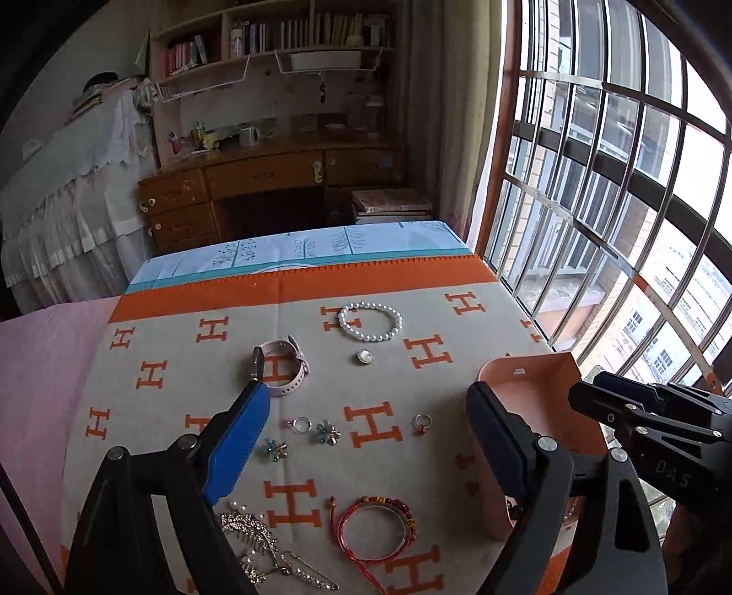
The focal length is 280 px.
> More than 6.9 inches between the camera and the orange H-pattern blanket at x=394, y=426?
yes
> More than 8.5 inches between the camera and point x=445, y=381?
yes
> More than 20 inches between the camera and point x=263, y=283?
no
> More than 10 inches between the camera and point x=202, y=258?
yes
